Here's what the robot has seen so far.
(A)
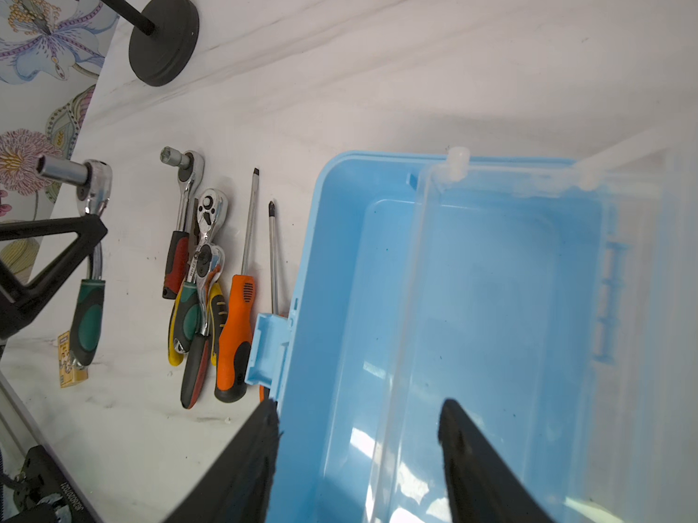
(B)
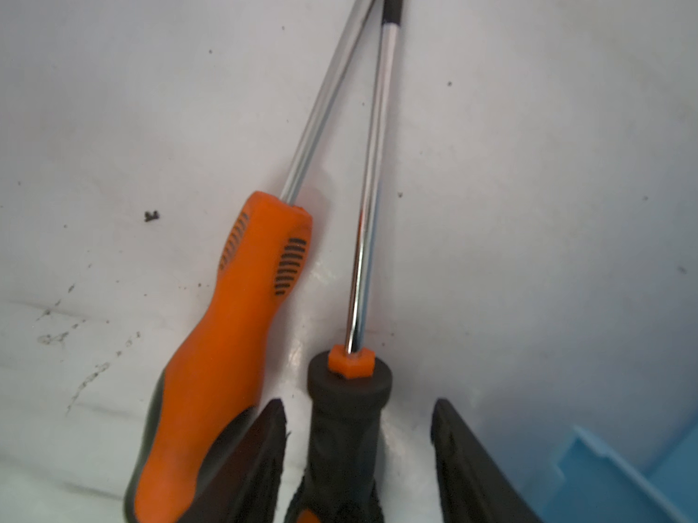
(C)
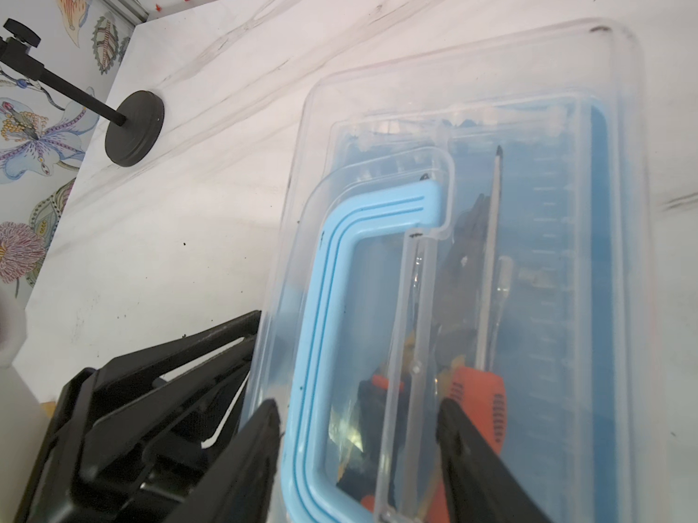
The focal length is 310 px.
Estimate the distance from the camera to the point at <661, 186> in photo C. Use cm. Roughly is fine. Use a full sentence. By my estimate, the point at <661, 186> in photo C is 19 cm from the camera.
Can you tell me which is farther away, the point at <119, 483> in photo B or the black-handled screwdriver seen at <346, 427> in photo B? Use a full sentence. When the point at <119, 483> in photo B and the black-handled screwdriver seen at <346, 427> in photo B are compared by camera distance, the farther is the point at <119, 483> in photo B.
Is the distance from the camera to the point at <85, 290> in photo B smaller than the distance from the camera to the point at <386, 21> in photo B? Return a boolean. false
